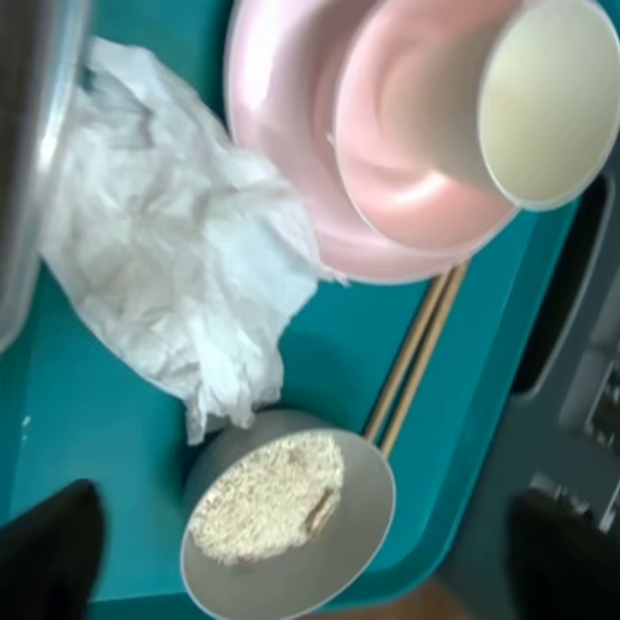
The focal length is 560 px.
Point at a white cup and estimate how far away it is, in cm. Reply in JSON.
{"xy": [503, 97], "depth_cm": 20.3}
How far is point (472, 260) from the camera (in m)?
0.339
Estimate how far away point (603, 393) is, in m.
0.324
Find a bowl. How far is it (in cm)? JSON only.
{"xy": [274, 588], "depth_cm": 31.7}
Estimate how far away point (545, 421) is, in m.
0.352
